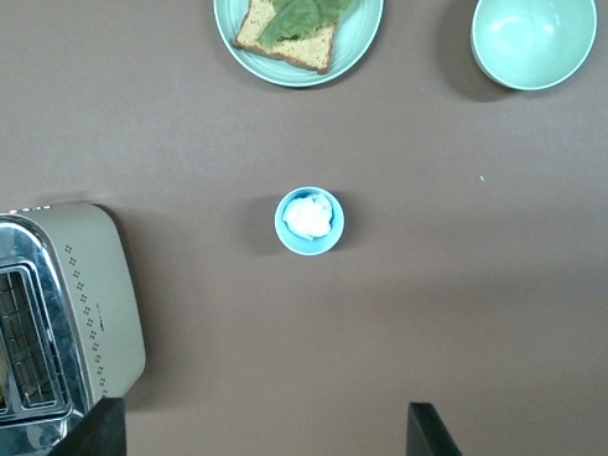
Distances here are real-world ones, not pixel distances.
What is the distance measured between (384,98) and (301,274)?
0.245 metres

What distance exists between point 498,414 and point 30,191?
693 millimetres

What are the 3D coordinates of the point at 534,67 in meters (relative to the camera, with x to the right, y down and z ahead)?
(0.274, -0.191, 0.579)

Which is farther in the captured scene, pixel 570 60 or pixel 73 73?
pixel 73 73

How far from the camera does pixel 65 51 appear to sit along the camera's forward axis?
60.2 cm

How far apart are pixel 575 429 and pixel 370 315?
0.324 meters

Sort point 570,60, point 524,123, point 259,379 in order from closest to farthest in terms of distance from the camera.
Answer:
point 570,60 → point 524,123 → point 259,379

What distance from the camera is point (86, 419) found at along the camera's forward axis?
13.2cm

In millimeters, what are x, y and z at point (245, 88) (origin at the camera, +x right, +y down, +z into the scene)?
(-73, -173, 604)

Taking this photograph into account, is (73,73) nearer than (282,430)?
Yes

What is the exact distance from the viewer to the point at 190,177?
0.617 meters

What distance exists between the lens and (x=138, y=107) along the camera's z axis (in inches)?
23.95

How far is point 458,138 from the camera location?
1.987 ft

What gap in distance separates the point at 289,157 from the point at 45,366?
1.186 ft

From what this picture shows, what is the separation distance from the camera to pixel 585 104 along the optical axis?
1.963ft

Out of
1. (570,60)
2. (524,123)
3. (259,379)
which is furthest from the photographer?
(259,379)

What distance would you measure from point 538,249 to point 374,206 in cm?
21.8

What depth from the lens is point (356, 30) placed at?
0.582 meters

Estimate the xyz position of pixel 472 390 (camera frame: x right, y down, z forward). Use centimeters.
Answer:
(22.8, 22.0, 64.1)

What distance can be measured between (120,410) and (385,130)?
517 mm

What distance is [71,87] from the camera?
60.7 cm

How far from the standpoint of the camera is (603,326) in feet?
2.060
